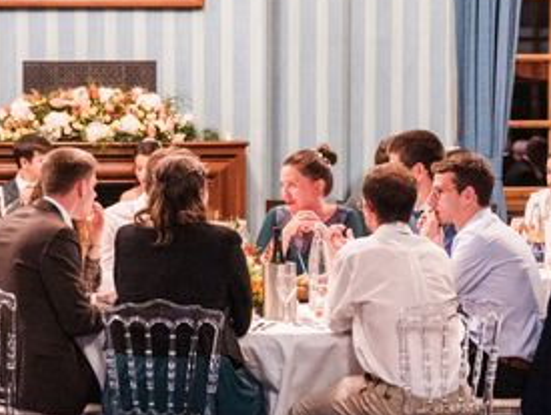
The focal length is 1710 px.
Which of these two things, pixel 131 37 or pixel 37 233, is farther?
pixel 131 37

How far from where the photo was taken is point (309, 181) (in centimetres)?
684

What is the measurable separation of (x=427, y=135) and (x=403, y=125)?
281 centimetres

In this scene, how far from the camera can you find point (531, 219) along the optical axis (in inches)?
335

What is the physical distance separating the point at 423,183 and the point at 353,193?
2.80 meters

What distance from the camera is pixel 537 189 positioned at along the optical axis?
34.1ft

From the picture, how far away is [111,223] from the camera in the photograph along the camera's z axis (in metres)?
7.52

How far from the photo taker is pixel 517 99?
1040 centimetres

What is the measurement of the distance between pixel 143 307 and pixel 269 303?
3.04 feet

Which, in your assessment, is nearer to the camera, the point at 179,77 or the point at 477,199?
the point at 477,199

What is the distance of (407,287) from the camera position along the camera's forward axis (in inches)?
211

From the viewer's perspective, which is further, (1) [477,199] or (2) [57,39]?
(2) [57,39]

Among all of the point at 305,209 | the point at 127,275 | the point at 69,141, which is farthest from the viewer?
the point at 69,141

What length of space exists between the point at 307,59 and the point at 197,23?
725 millimetres

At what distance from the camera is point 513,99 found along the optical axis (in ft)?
34.1

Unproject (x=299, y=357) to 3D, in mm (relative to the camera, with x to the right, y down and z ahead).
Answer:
(80, 498, 5691)

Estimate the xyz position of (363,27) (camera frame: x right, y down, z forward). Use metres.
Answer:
(0.53, -1.08, 10.20)

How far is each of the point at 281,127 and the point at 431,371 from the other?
4.89m

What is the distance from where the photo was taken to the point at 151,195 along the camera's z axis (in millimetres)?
5390

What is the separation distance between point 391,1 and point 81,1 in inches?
73.5

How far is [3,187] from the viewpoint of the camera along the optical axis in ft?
28.2

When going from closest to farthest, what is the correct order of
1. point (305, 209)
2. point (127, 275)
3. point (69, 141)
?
point (127, 275) < point (305, 209) < point (69, 141)

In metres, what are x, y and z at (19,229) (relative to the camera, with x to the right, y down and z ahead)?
(-0.85, 0.07, 5.69)
